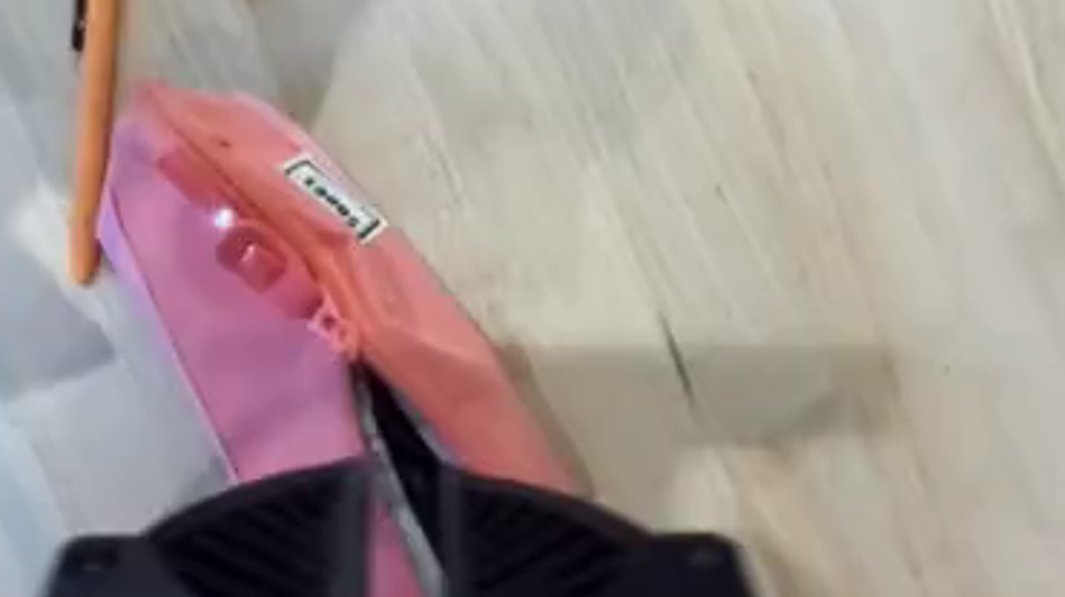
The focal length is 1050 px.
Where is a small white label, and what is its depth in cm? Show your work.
Position in the image: (354, 210)
Endpoints: (291, 161), (377, 233)
Span in the image = √((377 - 291)² + (233 - 161)²) = 112 px
Physical span ≈ 3.4 cm
Depth = focal length · physical span / span in the image = 1050 · 3.4 / 112 = 31.9 cm
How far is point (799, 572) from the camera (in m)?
0.37
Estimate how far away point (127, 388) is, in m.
0.38
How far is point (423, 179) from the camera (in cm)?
36.8
